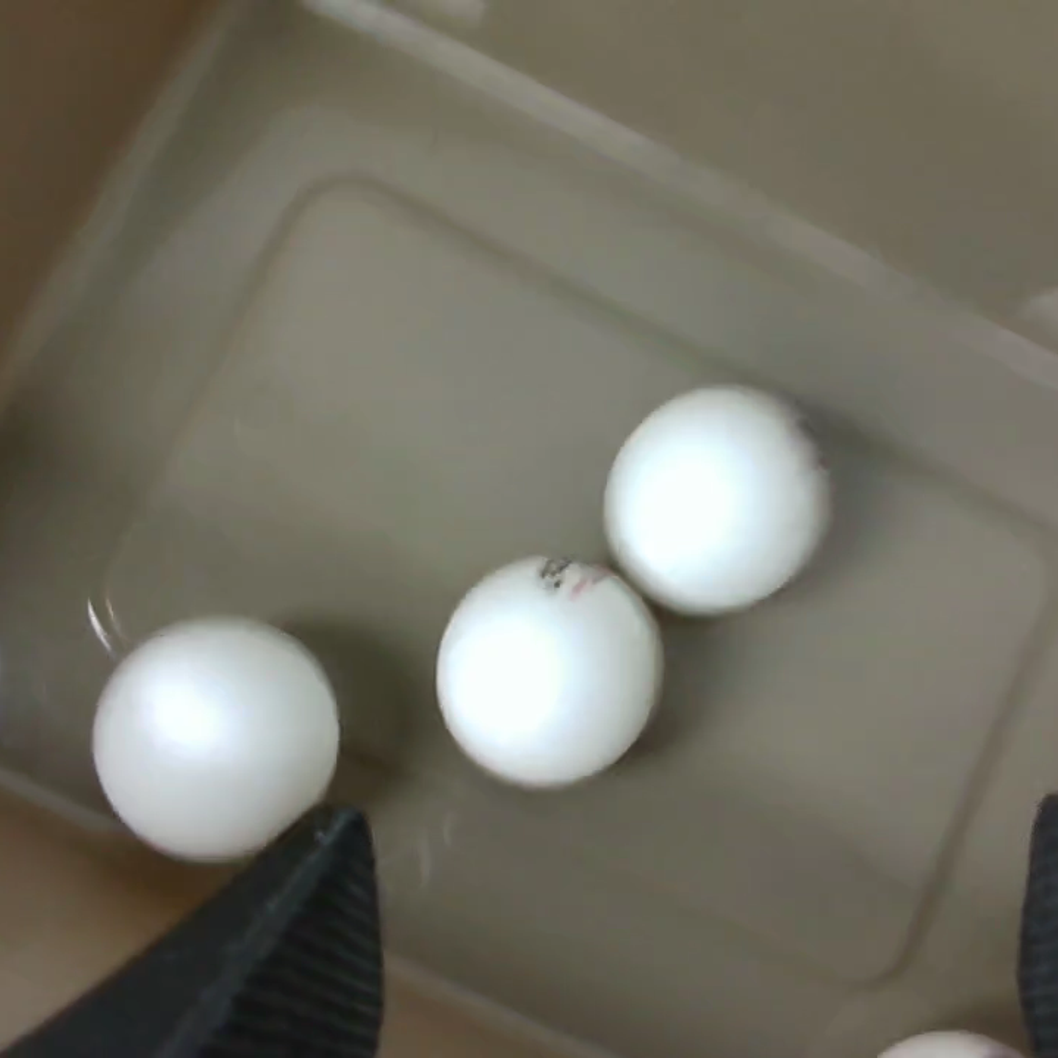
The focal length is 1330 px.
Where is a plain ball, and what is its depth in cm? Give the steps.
Location: (215, 717)
Edges: (118, 813), (311, 656)
Size in pixels = √((311 − 118)² + (813 − 656)²) = 249 px
Actual size ≈ 4.0 cm
Distance = focal length × actual size / size in pixels = 1330 × 4.0 / 249 = 21.4 cm
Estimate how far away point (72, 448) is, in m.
0.247
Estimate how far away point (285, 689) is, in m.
0.218
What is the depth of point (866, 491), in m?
0.266
